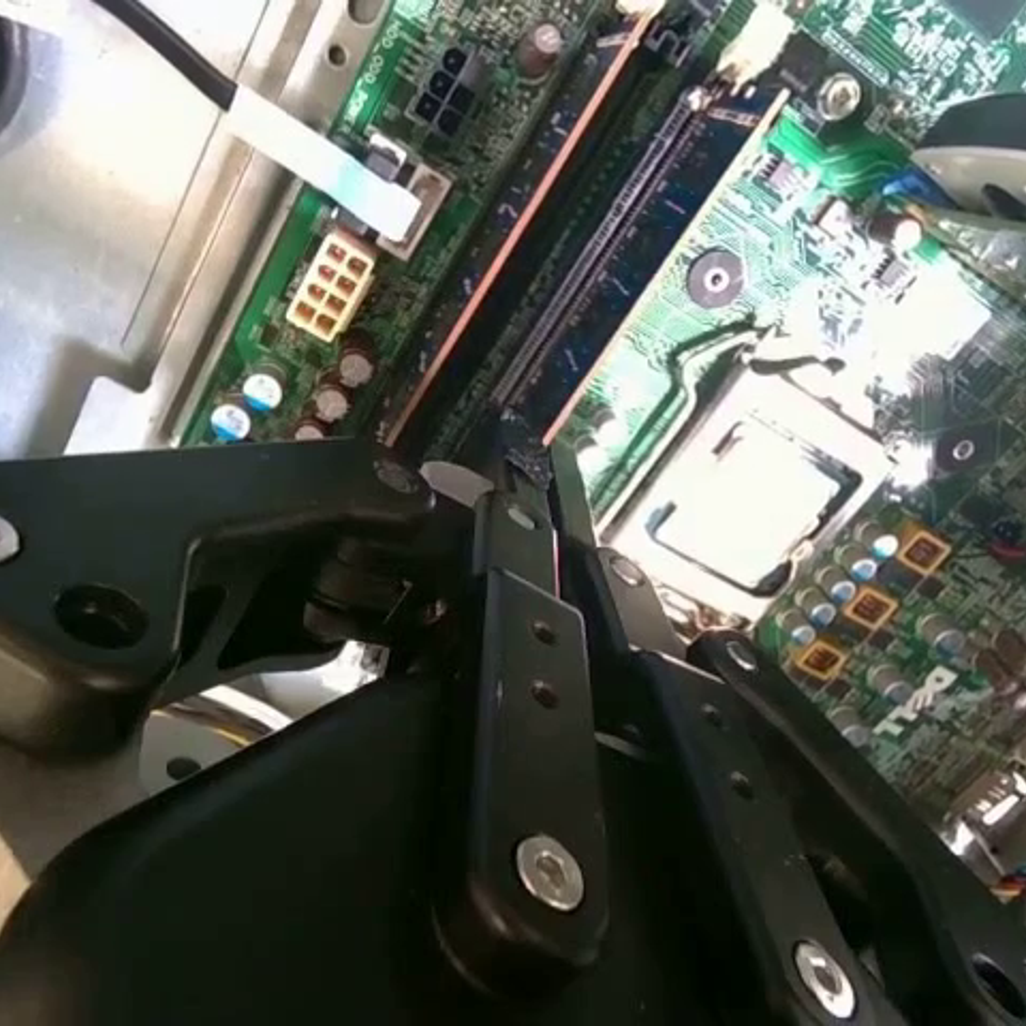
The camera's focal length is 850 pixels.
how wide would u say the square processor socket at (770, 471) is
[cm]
5.5 cm

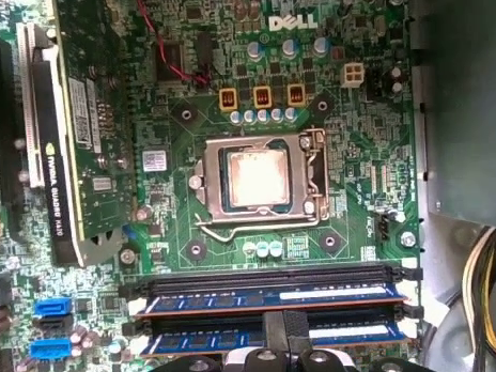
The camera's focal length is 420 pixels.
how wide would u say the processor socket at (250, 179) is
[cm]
5.1 cm

